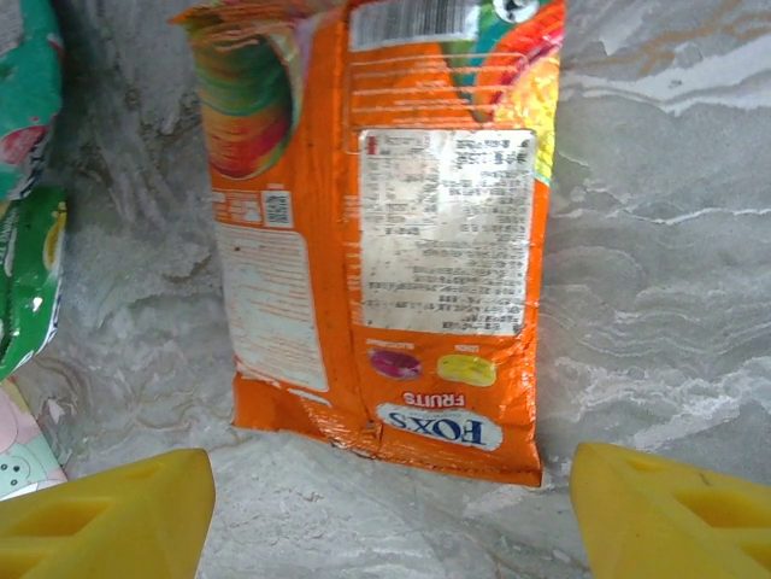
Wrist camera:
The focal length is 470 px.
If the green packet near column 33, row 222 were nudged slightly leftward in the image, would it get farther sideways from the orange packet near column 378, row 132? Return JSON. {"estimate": "yes"}
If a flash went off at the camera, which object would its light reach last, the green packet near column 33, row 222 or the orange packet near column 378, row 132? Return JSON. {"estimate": "the green packet"}
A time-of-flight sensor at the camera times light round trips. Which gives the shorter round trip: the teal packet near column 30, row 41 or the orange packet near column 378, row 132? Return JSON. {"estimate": "the orange packet"}
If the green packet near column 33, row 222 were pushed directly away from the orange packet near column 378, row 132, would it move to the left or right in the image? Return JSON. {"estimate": "left"}
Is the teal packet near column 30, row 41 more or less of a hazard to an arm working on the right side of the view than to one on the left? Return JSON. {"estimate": "less"}
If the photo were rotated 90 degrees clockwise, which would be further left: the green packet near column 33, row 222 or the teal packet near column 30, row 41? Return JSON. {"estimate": "the green packet"}
